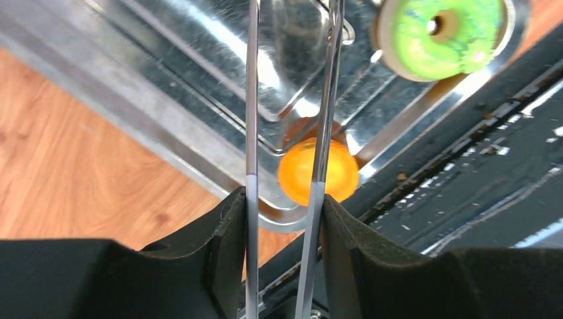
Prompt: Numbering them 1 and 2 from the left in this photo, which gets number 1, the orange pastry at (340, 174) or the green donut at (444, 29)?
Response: The orange pastry.

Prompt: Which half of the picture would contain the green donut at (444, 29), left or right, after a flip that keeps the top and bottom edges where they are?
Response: Left.

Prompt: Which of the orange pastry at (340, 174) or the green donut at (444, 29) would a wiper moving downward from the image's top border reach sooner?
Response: The green donut.

